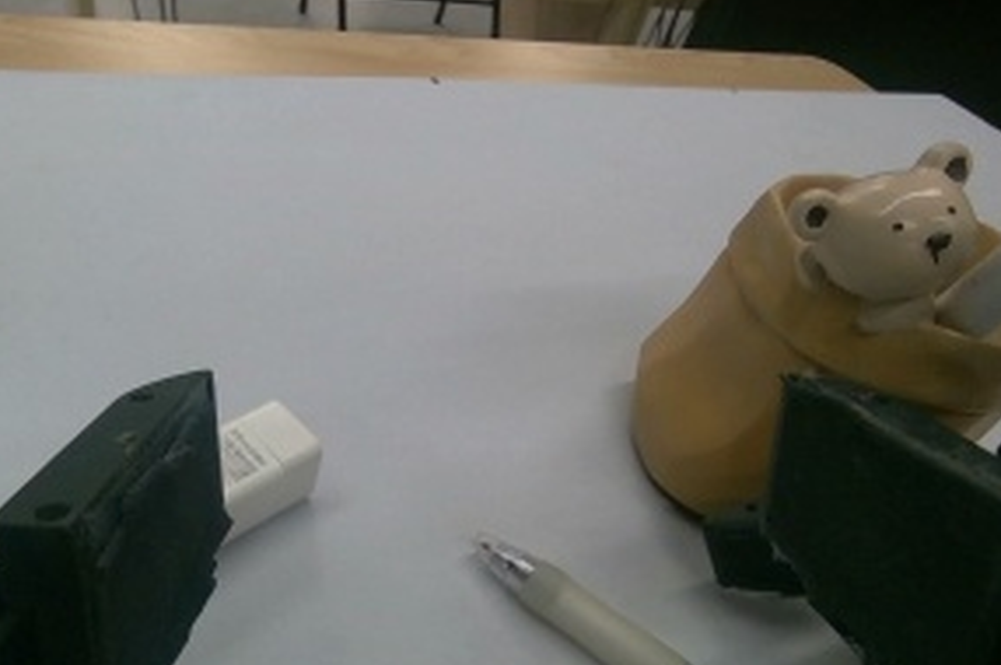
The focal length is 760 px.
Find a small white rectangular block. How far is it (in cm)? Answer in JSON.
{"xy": [267, 463], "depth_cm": 17.1}
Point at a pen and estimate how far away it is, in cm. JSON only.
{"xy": [586, 617], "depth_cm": 17.4}
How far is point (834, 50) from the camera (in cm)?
116.8
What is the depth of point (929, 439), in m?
0.079
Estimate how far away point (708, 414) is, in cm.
19.4
